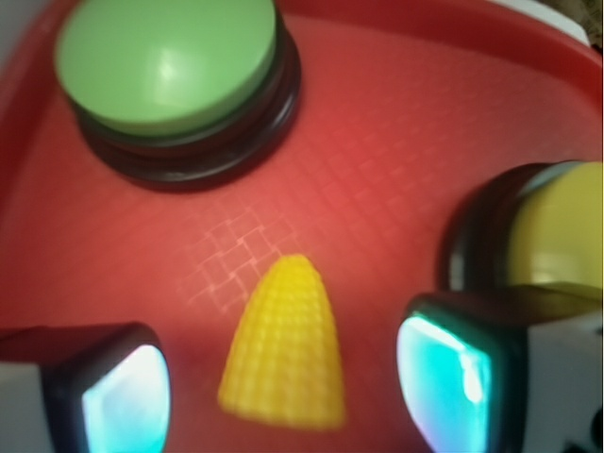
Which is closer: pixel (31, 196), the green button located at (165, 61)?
The nearer one is the green button located at (165, 61).

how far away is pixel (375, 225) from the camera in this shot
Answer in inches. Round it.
Its depth is about 4 in.

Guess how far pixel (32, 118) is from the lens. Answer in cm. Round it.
I'd estimate 12 cm.

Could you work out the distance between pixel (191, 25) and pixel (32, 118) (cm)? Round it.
Around 9 cm, point to point.

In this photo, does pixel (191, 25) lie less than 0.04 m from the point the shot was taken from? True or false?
false

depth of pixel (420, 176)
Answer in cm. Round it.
Pixel (420, 176) sits about 12 cm away.

